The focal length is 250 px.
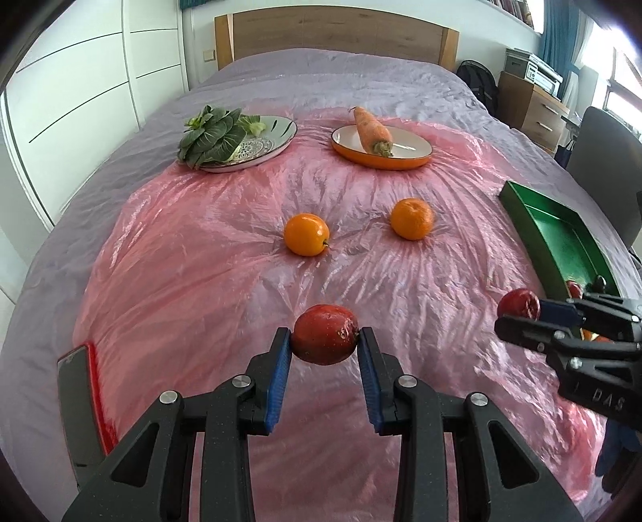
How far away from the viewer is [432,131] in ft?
1.28

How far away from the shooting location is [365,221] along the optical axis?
0.822ft

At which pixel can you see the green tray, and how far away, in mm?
(522, 228), 244 mm

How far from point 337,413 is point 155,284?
0.589 feet

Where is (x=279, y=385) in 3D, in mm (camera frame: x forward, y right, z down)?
(82, -16, 42)

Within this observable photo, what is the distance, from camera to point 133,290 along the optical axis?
17.6cm

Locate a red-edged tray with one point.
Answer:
(80, 402)

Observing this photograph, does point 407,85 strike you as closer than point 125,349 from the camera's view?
No

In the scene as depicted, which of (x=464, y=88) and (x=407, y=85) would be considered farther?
(x=464, y=88)

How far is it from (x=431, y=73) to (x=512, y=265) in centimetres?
132.7

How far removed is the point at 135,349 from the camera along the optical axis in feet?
0.49

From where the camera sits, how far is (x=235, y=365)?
0.502ft

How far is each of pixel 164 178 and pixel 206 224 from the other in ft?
0.48

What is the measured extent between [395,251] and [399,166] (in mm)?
164

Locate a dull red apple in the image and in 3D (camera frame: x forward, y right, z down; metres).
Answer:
[325, 333], at (0.106, 0.001, 0.027)

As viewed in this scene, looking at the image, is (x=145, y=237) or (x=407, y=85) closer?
(x=145, y=237)

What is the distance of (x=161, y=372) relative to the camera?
0.14 meters

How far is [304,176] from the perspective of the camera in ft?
0.96

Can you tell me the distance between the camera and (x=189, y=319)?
167 millimetres

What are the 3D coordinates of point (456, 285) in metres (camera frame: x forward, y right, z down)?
(0.200, 0.121, 0.012)

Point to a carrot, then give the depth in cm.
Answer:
[373,128], 32.2 cm
